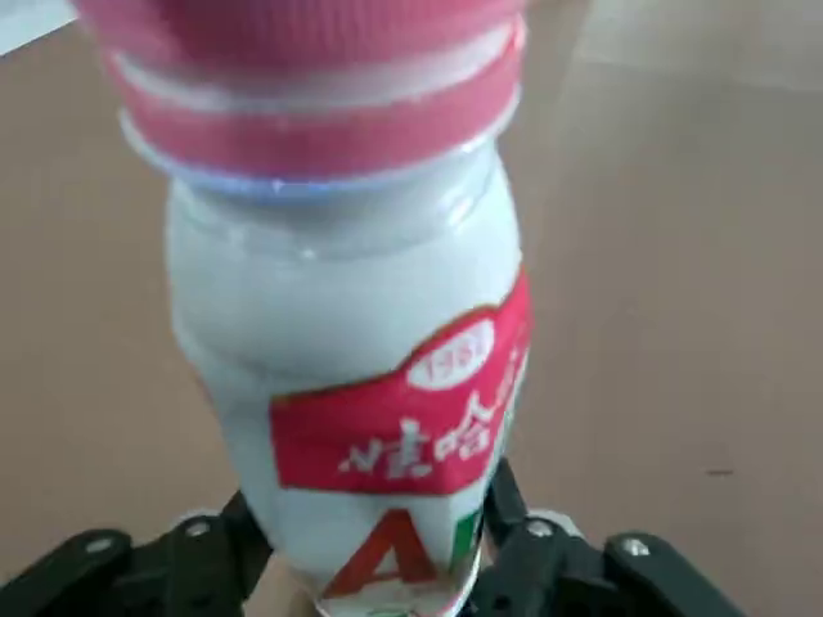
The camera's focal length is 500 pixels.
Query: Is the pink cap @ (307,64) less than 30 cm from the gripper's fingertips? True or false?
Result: True
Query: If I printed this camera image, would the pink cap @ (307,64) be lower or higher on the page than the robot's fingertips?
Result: Higher
